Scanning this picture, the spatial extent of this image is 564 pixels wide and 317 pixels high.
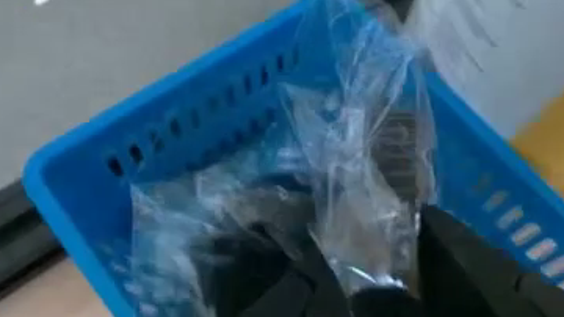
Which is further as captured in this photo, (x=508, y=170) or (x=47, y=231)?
(x=47, y=231)

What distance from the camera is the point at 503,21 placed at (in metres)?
0.13

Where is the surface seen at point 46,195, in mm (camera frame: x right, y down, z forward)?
(-61, 9, 140)

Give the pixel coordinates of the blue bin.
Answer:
[215, 145]

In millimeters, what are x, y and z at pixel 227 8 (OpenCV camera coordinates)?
(-140, -401, 1366)

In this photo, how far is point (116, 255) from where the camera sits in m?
0.16

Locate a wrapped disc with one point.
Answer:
(364, 160)

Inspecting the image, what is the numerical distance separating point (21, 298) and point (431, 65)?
16.2 centimetres

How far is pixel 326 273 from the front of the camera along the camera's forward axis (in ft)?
0.24

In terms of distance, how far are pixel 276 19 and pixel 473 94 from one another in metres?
0.07

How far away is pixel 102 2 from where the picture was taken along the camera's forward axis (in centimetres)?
135.4

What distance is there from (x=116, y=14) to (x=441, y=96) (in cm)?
131.8

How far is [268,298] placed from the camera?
6.9 cm

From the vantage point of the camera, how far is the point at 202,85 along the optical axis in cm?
16.3

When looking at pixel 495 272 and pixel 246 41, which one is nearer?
pixel 495 272

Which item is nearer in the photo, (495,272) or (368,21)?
(495,272)

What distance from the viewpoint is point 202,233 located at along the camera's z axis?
0.15m

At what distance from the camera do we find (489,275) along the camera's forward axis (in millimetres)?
71
